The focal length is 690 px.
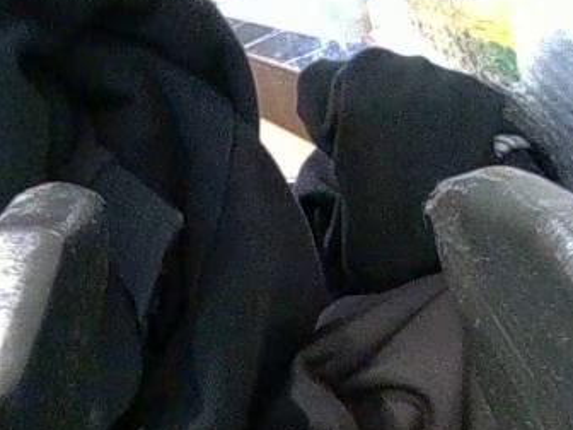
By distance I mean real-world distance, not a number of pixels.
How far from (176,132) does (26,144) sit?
0.041 metres

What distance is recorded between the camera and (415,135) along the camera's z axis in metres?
0.275

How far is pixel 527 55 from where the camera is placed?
278 mm

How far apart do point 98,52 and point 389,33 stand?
0.254 metres

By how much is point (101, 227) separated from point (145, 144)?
75 mm

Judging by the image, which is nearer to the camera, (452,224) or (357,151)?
(452,224)

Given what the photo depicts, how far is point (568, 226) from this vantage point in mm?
74

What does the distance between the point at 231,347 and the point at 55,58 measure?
0.283 ft

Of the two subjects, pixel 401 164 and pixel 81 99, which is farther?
pixel 401 164

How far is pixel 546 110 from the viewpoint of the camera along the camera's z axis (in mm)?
287

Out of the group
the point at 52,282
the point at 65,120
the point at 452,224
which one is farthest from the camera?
the point at 65,120

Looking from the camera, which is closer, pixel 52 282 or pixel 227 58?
pixel 52 282

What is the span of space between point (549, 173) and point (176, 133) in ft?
0.637

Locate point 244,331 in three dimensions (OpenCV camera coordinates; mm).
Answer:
(-12, 31, 183)

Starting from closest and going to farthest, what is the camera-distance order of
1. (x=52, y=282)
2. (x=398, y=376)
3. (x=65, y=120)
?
(x=52, y=282) → (x=65, y=120) → (x=398, y=376)

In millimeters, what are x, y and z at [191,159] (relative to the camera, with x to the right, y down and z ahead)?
(-24, -14, 173)

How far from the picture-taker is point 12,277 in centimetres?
6.5

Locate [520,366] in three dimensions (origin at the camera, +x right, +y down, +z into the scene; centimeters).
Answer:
(2.7, 1.7, 8.0)

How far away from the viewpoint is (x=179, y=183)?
17.3 cm

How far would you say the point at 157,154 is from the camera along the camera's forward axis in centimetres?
16.5

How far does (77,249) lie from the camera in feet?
0.247

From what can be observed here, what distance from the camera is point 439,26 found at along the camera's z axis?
33.0 centimetres

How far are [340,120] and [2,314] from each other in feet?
0.767
